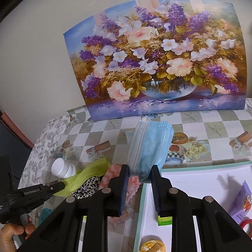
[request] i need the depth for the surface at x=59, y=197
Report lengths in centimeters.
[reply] 29.8 centimeters
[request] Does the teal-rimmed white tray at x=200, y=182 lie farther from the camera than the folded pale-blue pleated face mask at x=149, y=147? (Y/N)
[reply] Y
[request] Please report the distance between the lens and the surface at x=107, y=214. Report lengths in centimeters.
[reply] 5.8 centimeters
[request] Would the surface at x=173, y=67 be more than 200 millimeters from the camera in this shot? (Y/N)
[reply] Y
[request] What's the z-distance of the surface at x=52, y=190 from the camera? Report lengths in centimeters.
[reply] 18.4 centimeters
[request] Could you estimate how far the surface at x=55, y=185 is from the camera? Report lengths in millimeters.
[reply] 196 millimeters
